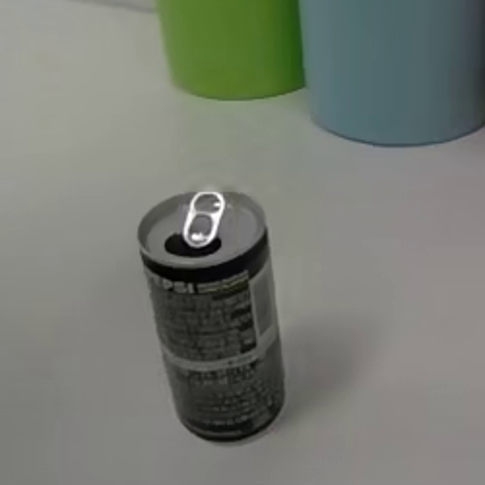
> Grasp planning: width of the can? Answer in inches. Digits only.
2.0
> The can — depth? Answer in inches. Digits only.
11.8
